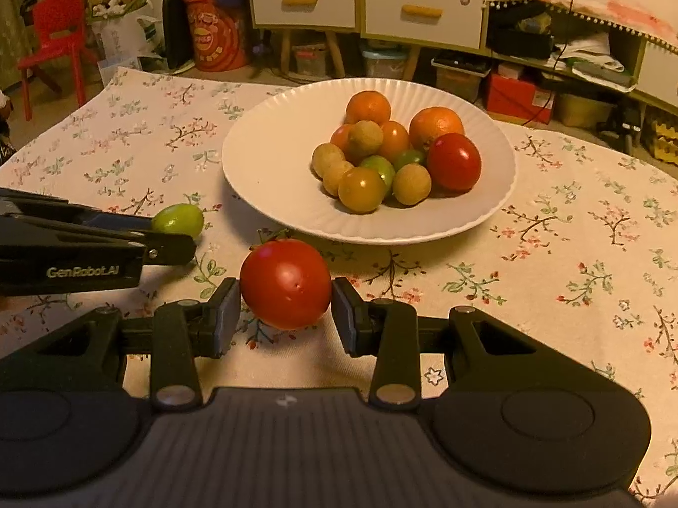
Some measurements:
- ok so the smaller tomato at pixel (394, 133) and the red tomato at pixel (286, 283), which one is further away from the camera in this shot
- the smaller tomato
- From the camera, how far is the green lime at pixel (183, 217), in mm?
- 217mm
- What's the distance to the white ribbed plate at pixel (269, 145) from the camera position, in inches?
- 11.4in
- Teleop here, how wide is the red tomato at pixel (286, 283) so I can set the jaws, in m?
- 0.033m
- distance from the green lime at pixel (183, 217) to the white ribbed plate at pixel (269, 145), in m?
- 0.102m
